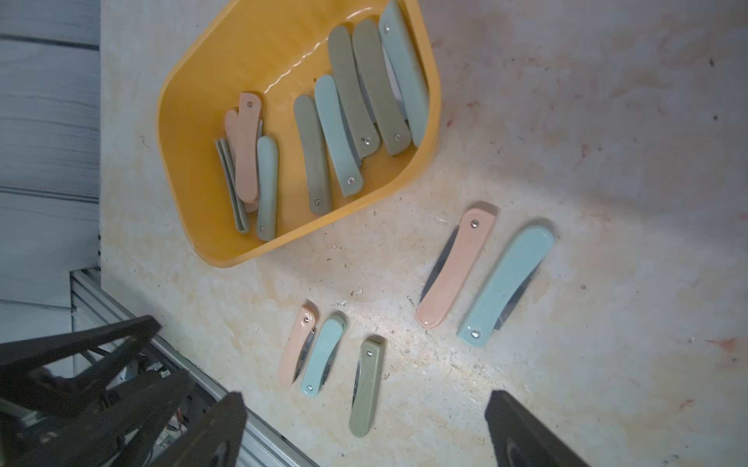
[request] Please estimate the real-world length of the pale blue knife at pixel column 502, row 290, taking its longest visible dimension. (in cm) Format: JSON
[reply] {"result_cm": 9.6}
